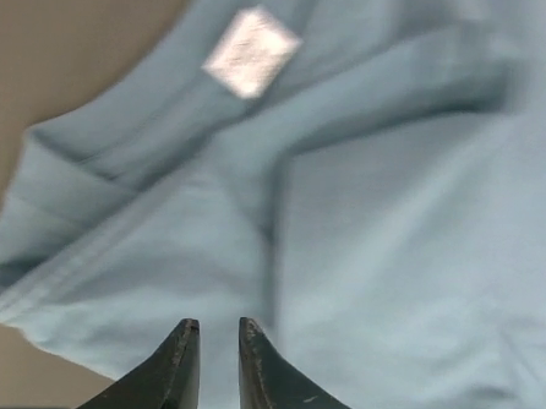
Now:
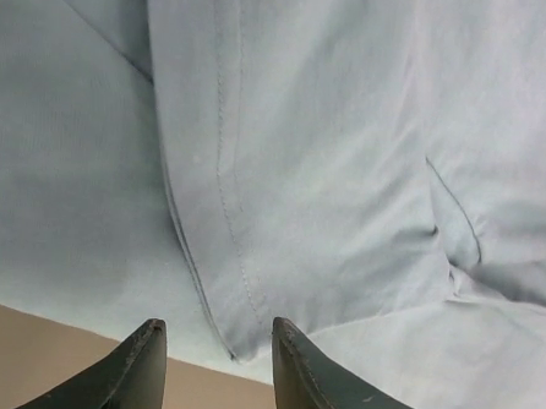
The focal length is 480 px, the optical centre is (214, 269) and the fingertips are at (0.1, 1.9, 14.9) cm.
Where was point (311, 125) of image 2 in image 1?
[398, 292]
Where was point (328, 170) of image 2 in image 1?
[409, 328]
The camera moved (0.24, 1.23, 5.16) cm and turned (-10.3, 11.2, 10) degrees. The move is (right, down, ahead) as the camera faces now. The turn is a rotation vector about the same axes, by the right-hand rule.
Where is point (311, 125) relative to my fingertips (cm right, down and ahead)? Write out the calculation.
Match in image 1: (398, 292)
Lens distortion: small
Without the rotation = (398, 292) rotated by (10.3, -11.2, -10) degrees = (292, 183)
Shift in y = 183 - 125 = 58 px
Pixels from centre = 183 - 269 = -86 px
Depth = (focal length * move down - pixels from centre * move ahead) / shift = (480 * 1.23 - (-86) * 5.16) / 58 = (590.4 - (-443.76)) / 58 = 1034.16 / 58 = 17.8 cm
Right of the camera = (x - centre x) * depth / focal length = (311 - 214) * 17.8 / 480 = 3.6 cm
Down from the camera = (y - centre y) * depth / focal length = (125 - 269) * 17.8 / 480 = -5.3 cm
Offset = (right, down, depth) - fingertips = (3.6, -5.3, 17.8) - (0.1, 1.9, 14.9) = (3.5, -7.2, 2.9) cm
If I closed now, would that point be between the fingertips? no
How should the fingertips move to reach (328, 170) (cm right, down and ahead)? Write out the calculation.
Match in image 1: (409, 328)
Lens distortion: small
Without the rotation = (409, 328) rotated by (10.3, -11.2, -10) degrees = (306, 216)
Shift in y = 216 - 170 = 46 px
Pixels from centre = 216 - 269 = -53 px
Depth = (focal length * move down - pixels from centre * move ahead) / shift = (480 * 1.23 - (-53) * 5.16) / 46 = (590.4 - (-273.48)) / 46 = 863.88 / 46 = 18.8 cm
Right of the camera = (x - centre x) * depth / focal length = (328 - 214) * 18.8 / 480 = 4.5 cm
Down from the camera = (y - centre y) * depth / focal length = (170 - 269) * 18.8 / 480 = -3.9 cm
Offset = (right, down, depth) - fingertips = (4.5, -3.9, 18.8) - (0.1, 1.9, 14.9) = (4.4, -5.8, 3.9) cm
If I closed now, would that point be between the fingertips? no
